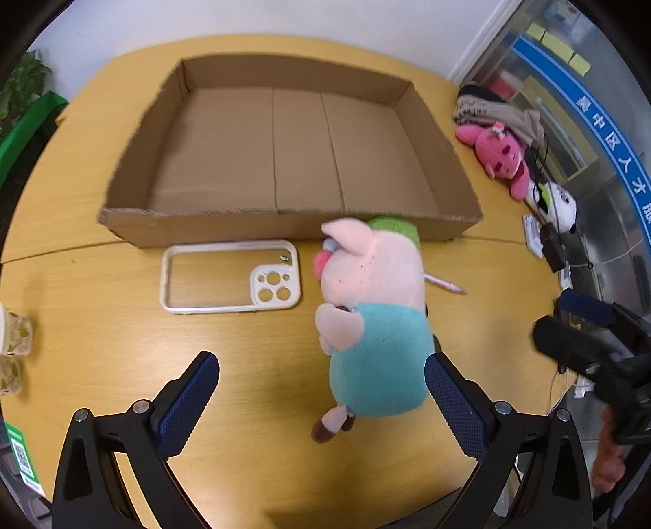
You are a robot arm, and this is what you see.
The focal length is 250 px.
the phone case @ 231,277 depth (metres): 0.245
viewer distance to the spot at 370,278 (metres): 0.195
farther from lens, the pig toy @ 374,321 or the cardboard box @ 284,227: cardboard box
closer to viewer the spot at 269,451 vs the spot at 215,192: spot at 269,451
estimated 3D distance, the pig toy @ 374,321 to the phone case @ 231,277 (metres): 0.152
